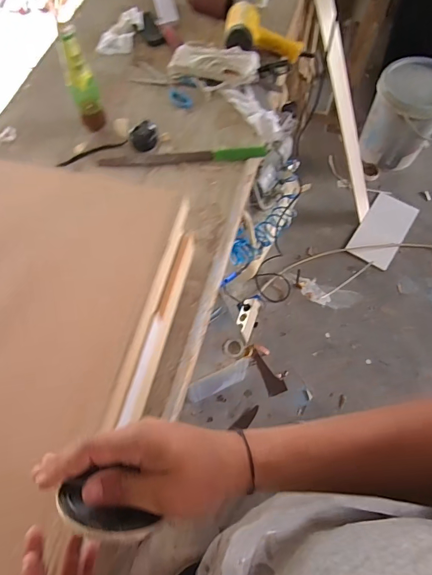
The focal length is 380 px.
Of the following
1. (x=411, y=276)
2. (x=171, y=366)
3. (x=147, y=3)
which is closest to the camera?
(x=171, y=366)

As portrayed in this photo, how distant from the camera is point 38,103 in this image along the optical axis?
887 mm

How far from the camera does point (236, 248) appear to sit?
50.18 inches

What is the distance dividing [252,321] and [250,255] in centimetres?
28.4

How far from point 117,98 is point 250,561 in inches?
36.77

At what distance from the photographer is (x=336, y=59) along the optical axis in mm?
1248

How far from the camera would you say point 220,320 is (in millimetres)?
1133

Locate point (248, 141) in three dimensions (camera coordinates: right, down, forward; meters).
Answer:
(0.071, -0.321, 0.828)

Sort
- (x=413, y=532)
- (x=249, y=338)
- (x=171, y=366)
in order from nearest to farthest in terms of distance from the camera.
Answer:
(x=413, y=532) < (x=171, y=366) < (x=249, y=338)

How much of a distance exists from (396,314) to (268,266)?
529 millimetres

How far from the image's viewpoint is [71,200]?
1.756ft

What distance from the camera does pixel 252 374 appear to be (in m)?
1.401

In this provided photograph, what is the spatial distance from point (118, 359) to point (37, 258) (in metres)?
0.187

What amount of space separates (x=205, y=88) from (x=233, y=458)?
0.860 metres

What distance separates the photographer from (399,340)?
1.454m

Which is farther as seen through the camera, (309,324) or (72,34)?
(309,324)

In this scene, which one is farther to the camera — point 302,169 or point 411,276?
point 302,169

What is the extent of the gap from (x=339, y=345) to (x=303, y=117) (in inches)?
37.17

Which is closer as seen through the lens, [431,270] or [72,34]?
[72,34]

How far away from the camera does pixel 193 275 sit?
27.65 inches

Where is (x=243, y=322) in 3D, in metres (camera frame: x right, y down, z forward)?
(0.103, 0.136, 1.448)

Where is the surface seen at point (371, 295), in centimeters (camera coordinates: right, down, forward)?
(62.5, 3.4, 153.2)

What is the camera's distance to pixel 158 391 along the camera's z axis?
1.948 ft
